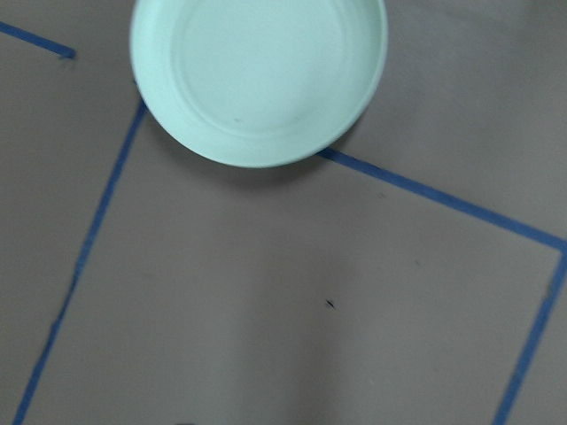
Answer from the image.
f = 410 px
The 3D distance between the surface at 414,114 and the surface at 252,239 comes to 18.6 cm.
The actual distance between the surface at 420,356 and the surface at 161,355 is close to 23.9 cm.
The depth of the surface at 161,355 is 39.2 cm.
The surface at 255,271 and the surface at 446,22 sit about 28.5 cm from each other.
